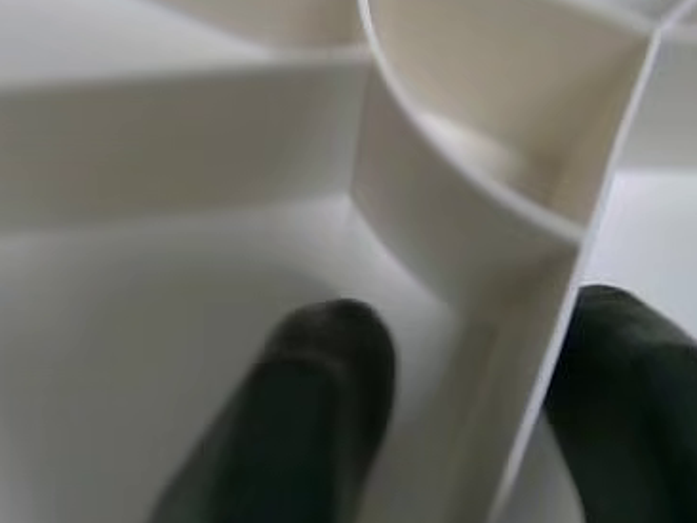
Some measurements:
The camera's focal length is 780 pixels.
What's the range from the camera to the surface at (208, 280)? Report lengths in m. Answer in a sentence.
The surface at (208, 280) lies at roughly 0.121 meters from the camera.
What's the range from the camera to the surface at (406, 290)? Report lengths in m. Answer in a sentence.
The surface at (406, 290) lies at roughly 0.119 meters from the camera.
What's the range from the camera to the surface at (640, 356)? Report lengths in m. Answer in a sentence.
The surface at (640, 356) lies at roughly 0.073 meters from the camera.
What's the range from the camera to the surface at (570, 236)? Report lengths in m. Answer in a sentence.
The surface at (570, 236) lies at roughly 0.090 meters from the camera.
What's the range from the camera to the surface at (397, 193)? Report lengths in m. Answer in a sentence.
The surface at (397, 193) lies at roughly 0.112 meters from the camera.
